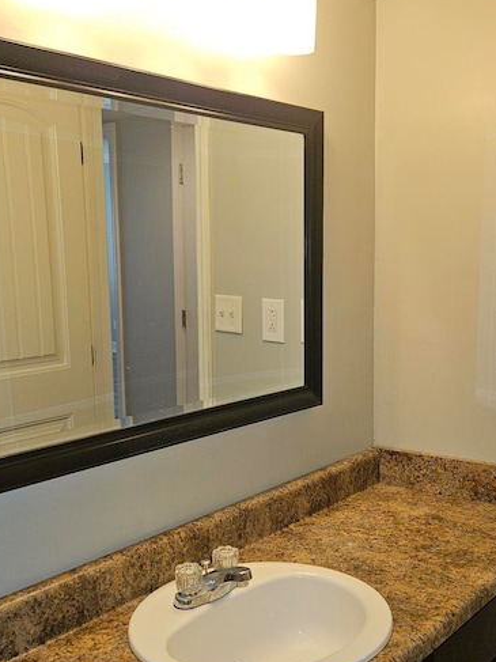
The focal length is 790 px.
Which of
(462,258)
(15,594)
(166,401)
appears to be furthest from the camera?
(462,258)

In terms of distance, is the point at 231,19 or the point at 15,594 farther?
the point at 231,19

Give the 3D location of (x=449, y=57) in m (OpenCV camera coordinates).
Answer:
(0.49, -0.66, 1.95)

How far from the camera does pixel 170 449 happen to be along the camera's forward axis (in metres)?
1.55

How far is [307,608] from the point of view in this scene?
4.89ft

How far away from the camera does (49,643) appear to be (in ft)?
4.20

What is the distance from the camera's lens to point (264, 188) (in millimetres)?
1762

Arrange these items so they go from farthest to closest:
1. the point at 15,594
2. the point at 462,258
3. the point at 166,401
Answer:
the point at 462,258
the point at 166,401
the point at 15,594

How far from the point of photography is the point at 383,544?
5.45 feet

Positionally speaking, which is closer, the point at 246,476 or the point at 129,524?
the point at 129,524

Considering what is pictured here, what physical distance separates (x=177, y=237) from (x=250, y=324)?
289 mm

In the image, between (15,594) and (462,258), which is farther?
(462,258)

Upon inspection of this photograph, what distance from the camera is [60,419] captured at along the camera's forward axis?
1342 millimetres

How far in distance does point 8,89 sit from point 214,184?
19.4 inches

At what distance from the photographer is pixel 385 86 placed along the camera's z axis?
2.06 metres

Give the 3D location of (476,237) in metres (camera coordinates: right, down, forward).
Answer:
(0.56, -0.23, 1.93)

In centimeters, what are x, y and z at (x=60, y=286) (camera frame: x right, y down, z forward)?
(-31, -7, 133)

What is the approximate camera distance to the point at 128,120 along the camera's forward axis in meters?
1.44

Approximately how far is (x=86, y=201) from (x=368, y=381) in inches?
40.3

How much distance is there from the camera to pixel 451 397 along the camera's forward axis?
2008 mm

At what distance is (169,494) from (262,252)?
58cm

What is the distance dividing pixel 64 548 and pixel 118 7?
932mm

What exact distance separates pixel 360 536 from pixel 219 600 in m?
0.44
